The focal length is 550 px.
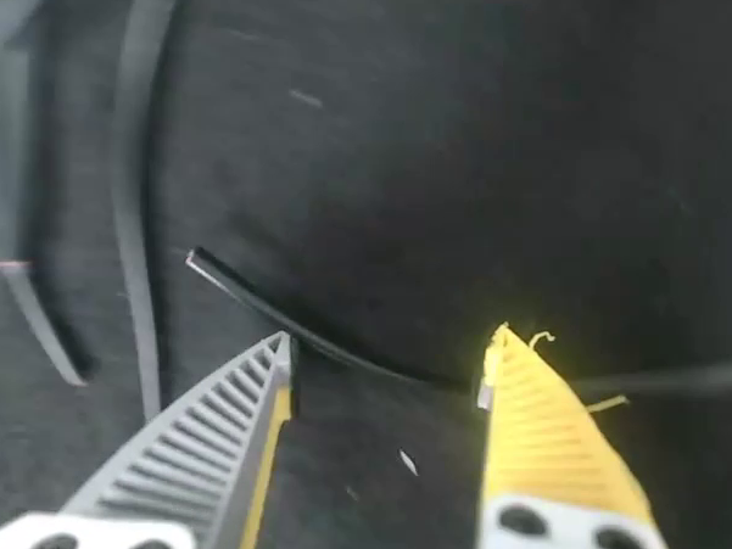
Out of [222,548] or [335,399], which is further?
[335,399]

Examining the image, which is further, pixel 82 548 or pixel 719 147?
pixel 719 147

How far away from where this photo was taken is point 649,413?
5.91 inches

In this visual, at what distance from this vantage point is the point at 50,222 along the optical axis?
13.6cm

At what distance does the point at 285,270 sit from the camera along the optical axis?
140 mm

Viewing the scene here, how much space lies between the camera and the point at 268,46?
128 mm

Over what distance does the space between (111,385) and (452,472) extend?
3.72 inches

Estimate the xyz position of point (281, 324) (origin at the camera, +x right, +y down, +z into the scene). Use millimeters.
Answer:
(-21, 12, 136)

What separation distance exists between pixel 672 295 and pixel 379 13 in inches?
3.96

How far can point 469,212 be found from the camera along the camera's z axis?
13.9 centimetres

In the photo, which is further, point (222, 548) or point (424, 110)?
point (424, 110)

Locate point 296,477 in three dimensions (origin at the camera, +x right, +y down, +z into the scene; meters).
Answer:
(-0.019, 0.056, 0.153)

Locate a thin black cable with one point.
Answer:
(264, 306)

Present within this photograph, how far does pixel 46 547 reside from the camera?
2.79 inches

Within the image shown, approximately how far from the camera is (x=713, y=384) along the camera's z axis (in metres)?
0.148

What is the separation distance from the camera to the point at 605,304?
0.474 feet

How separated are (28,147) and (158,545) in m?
0.104

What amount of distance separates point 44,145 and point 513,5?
0.376 ft
